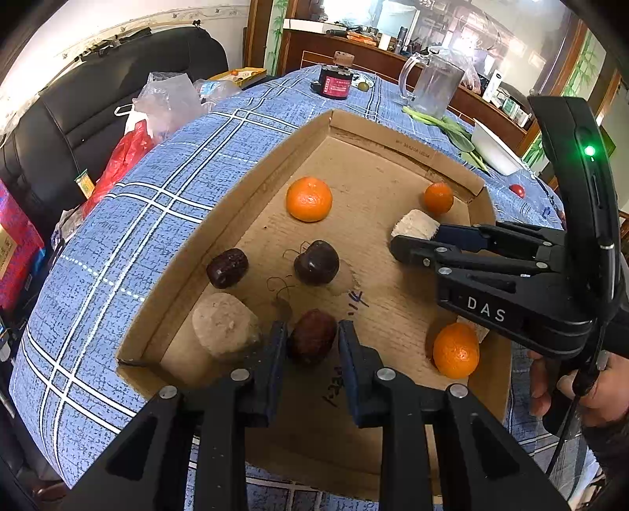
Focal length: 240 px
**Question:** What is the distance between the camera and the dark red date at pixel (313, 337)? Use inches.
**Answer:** 4.5 in.

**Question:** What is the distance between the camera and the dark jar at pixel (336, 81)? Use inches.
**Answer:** 12.5 in.

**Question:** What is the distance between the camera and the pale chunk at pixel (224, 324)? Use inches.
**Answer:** 3.9 in.

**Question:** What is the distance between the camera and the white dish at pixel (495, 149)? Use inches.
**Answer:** 12.2 in.

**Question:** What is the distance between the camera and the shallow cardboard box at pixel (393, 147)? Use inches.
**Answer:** 9.5 in.

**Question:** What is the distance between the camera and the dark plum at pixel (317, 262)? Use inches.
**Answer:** 5.4 in.

